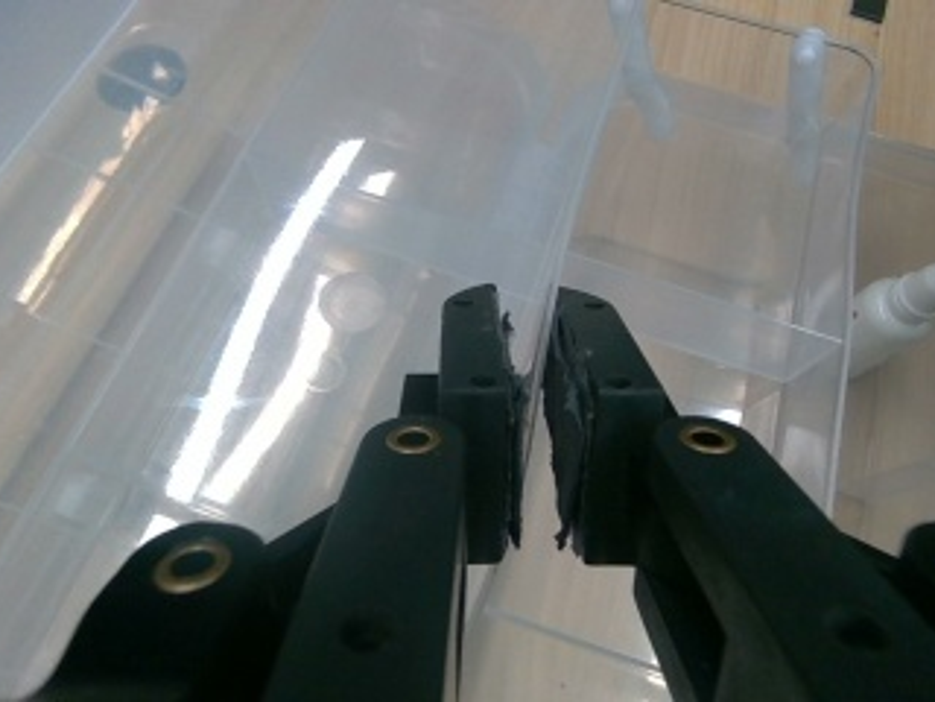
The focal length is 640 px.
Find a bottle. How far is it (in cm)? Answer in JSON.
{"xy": [898, 302], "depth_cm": 25.5}
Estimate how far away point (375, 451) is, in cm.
7.6
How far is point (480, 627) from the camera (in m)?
0.260
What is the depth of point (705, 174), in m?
0.352
